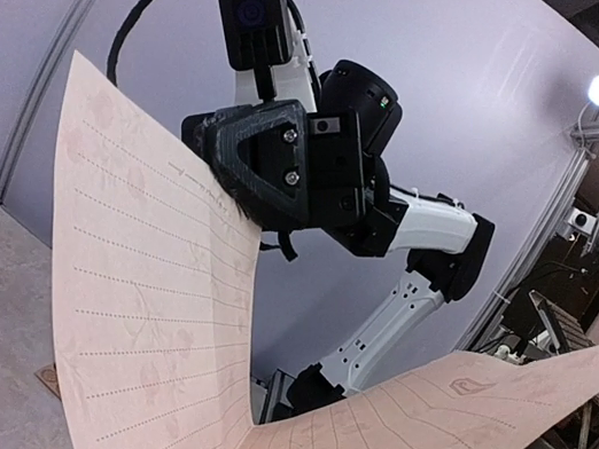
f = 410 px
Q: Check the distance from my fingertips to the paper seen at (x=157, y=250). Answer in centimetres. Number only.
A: 6.1
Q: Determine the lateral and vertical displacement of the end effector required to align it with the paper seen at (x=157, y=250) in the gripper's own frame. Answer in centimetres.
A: left by 4.2, up by 3.8
